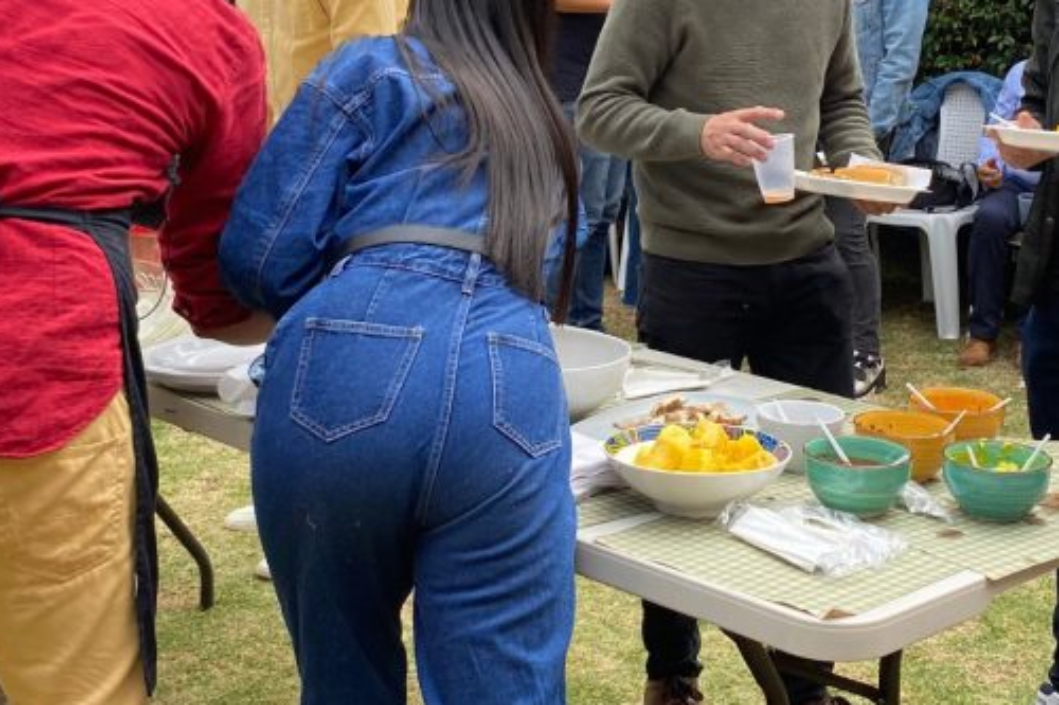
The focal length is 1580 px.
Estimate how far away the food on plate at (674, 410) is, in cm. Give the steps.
Opposite edges: (618, 426), (744, 424)
Actual size ≈ 21.6 cm
Size in the image = sqrt((744 - 618)^2 + (426 - 424)^2) = 126 px
Distance = focal length * actual size / size in the image = 1580 * 21.6 / 126 = 270.9 cm
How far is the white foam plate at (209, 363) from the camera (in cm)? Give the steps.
Opposite edges: (141, 351), (250, 363)
Actual size ≈ 20.8 cm
Size in the image = sqrt((250 - 141)^2 + (363 - 351)^2) = 110 px
Distance = focal length * actual size / size in the image = 1580 * 20.8 / 110 = 298.8 cm
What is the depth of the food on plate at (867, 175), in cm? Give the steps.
Opposite edges: (819, 170), (906, 176)
Actual size ≈ 18.2 cm
Size in the image = sqrt((906 - 819)^2 + (176 - 170)^2) = 87 px
Distance = focal length * actual size / size in the image = 1580 * 18.2 / 87 = 330.5 cm
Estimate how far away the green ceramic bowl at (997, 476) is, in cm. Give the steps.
Opposite edges: (942, 474), (1051, 474)
Actual size ≈ 16.2 cm
Size in the image = 1051 - 942 = 109 px
Distance = focal length * actual size / size in the image = 1580 * 16.2 / 109 = 234.8 cm
